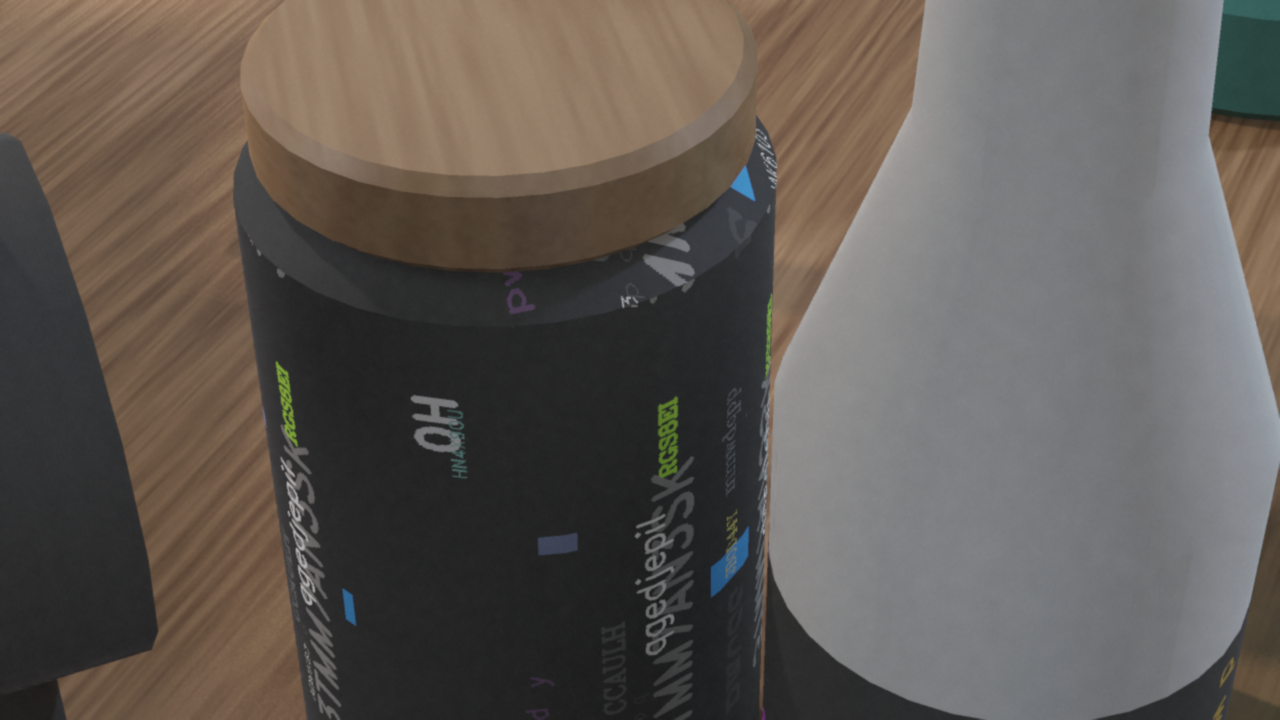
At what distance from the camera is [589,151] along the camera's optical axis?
0.291 m

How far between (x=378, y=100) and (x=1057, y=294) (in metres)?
0.105

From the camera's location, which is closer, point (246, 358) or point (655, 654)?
point (655, 654)

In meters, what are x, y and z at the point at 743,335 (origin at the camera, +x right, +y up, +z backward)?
(0.015, 0.003, -0.320)

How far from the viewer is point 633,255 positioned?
0.984 feet

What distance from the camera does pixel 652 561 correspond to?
12.92 inches

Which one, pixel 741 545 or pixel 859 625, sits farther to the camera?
pixel 741 545

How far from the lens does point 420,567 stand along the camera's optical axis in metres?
0.324

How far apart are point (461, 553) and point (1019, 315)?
10.9 centimetres

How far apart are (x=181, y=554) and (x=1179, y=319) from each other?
0.868 feet

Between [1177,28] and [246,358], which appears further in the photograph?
[246,358]

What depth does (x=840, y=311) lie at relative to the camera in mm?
256

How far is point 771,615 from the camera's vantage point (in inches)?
11.22

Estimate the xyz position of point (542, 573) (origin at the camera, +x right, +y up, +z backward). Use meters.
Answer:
(-0.014, -0.030, -0.322)

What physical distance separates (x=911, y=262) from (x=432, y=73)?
9.0 centimetres

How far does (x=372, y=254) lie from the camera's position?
0.297 metres

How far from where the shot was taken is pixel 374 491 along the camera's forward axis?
31.8 cm
